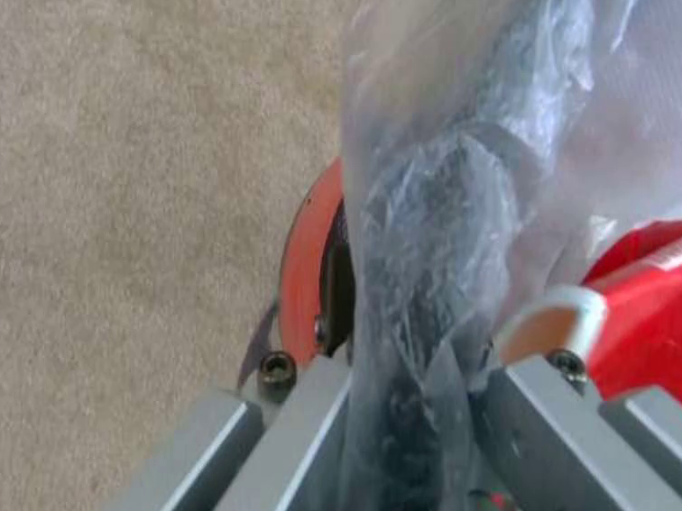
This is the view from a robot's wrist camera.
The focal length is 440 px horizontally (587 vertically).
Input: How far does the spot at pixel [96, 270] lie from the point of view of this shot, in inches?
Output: From the viewpoint of this photo, the spot at pixel [96, 270] is 15.4 in away.
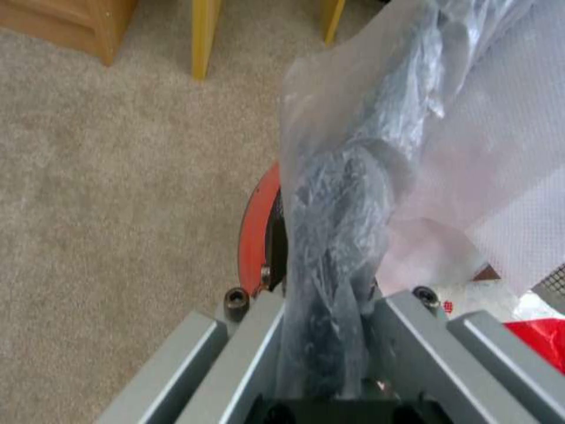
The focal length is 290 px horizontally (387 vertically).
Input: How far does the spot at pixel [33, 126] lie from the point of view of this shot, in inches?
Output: From the viewpoint of this photo, the spot at pixel [33, 126] is 18.1 in away.
